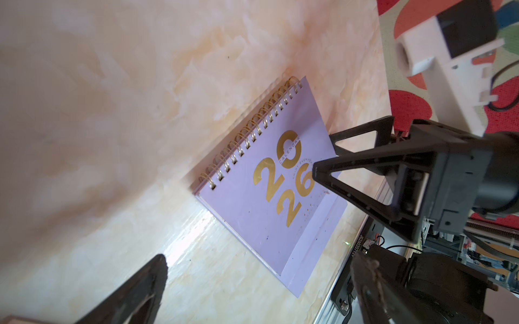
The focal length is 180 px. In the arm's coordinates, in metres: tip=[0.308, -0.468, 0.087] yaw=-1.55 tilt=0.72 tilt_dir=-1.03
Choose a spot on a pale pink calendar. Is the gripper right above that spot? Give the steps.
Pale pink calendar: at (260, 191)
Spot straight below the gripper: (204, 213)
Offset right in the image ≈ 0.054 m
Offset up in the image ≈ 0.009 m
Image right, in the arm's axes = (cos(yaw), sin(yaw)) = (cos(-1.55), sin(-1.55)) = (0.021, -1.000)
Image up, in the arm's axes = (-sin(yaw), cos(yaw)) = (1.000, 0.021)
Move = offset right × image right + offset up × image up = 0.054 × (0.021, -1.000) + 0.009 × (1.000, 0.021) = (0.010, -0.054) m
Goal = tip + move = (0.308, -0.468) + (0.010, -0.054) = (0.318, -0.522) m
Distance to move = √(0.010² + (-0.054)²) = 0.055 m
Lined up (within 0.02 m)? 0.055 ≥ 0.02, so no
